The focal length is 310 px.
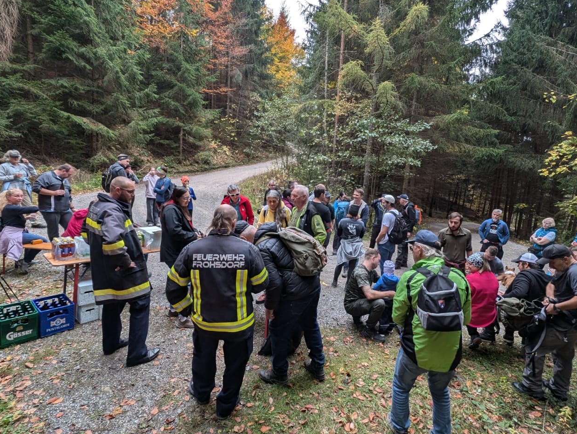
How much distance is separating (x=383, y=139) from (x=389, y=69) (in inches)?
160

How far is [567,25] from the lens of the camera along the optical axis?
13952 mm

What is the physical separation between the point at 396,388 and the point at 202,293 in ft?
7.27

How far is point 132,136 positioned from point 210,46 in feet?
34.4

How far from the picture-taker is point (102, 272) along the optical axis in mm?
3707

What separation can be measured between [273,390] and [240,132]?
80.3 ft

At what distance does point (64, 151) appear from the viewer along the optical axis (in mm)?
15354

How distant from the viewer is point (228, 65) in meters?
24.7

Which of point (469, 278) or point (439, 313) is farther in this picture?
point (469, 278)

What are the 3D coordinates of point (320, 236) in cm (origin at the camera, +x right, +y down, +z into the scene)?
(58, 33, 526)

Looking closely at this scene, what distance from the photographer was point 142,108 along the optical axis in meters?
17.1

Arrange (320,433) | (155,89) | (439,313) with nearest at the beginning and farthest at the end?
(439,313), (320,433), (155,89)

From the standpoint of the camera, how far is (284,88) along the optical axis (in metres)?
22.1

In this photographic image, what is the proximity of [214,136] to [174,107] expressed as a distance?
5625 millimetres

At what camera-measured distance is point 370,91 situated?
12.2 m

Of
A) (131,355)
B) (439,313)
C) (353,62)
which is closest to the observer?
(439,313)

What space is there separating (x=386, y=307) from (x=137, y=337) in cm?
361

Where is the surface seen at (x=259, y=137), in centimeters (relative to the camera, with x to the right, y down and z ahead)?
(-229, -655, 2517)

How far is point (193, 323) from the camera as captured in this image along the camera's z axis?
3.01 metres

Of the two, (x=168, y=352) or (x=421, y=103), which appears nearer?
(x=168, y=352)

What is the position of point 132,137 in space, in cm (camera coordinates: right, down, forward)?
(-780, -403, 1593)

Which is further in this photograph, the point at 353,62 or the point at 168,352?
the point at 353,62

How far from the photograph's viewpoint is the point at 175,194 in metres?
4.71
